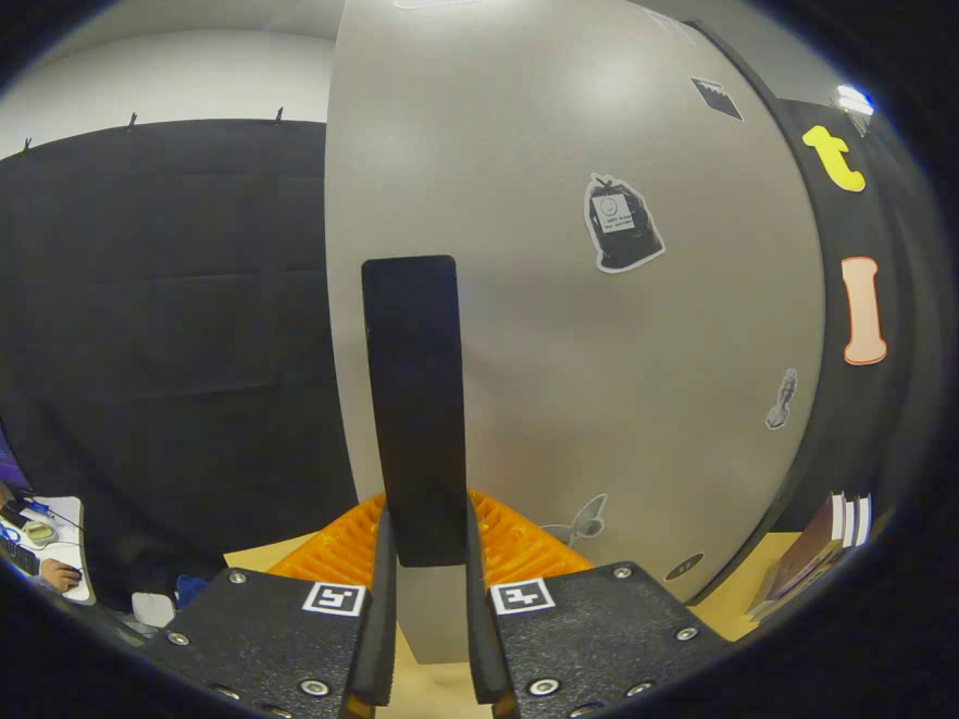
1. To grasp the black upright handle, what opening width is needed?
3.0 cm
